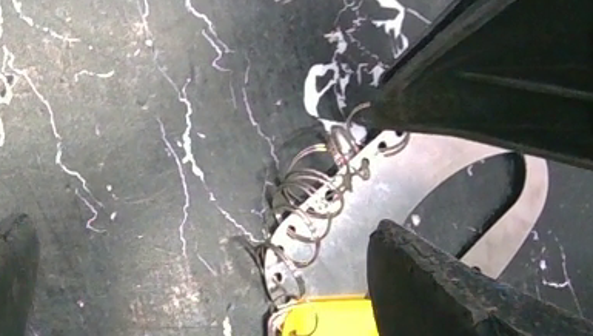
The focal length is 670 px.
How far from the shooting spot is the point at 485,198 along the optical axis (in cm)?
29.4

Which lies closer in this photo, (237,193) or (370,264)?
(370,264)

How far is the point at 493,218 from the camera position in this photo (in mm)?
296

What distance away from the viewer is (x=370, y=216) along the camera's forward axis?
0.264 metres

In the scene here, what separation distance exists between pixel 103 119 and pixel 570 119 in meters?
0.142

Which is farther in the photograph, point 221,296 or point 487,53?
point 221,296

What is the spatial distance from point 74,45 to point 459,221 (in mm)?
170

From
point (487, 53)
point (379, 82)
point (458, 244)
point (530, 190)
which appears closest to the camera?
point (487, 53)

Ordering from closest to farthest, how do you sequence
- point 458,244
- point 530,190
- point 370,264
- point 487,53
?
point 370,264, point 487,53, point 458,244, point 530,190

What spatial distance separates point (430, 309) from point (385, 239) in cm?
2.9

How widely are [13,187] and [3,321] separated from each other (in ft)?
0.285

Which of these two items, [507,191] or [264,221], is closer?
[264,221]

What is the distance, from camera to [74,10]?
0.208m

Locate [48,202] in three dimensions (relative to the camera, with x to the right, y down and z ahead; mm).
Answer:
(-78, 11, 202)

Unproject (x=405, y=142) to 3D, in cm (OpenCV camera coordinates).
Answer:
(4.2, -1.0, 27.2)

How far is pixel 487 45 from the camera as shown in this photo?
0.652 ft

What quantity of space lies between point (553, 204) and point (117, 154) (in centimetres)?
20.1

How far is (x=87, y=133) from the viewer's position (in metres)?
0.209

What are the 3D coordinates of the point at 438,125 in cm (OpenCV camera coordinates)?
(4.5, -1.4, 22.5)

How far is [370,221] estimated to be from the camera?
264mm

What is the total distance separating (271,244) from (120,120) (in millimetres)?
70

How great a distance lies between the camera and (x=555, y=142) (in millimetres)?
209

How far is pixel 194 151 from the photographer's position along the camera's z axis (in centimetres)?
22.8
